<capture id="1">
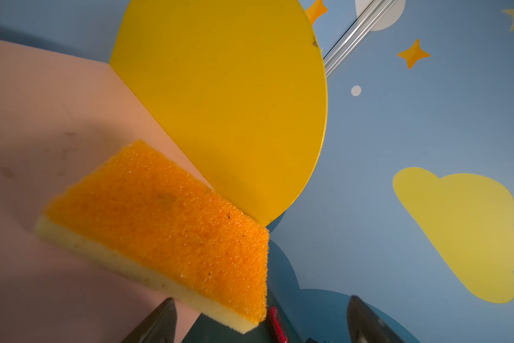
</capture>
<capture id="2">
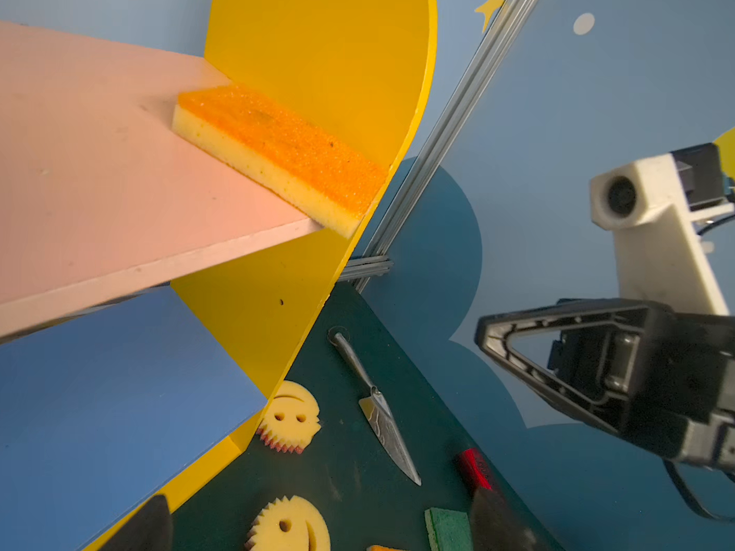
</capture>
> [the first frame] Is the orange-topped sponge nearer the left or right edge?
Left
